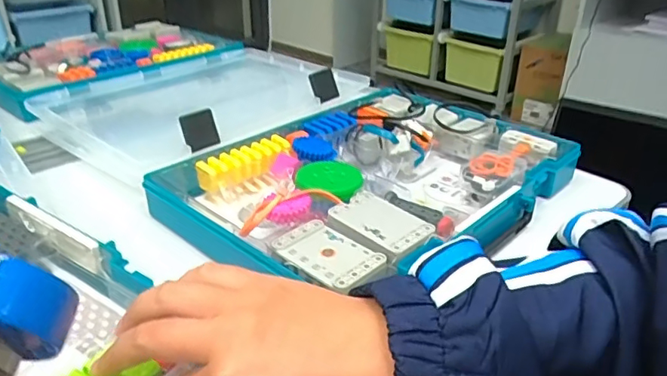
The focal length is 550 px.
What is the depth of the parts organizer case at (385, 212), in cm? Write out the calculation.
Opposite edges: (189, 245), (579, 145)
Actual span ~ 39.7 cm
Apparent span = sqrt((579 - 189)**2 + (245 - 145)**2) = 403 px
Distance = focal length * actual span / apparent span = 550 * 39.7 / 403 = 54.2 cm
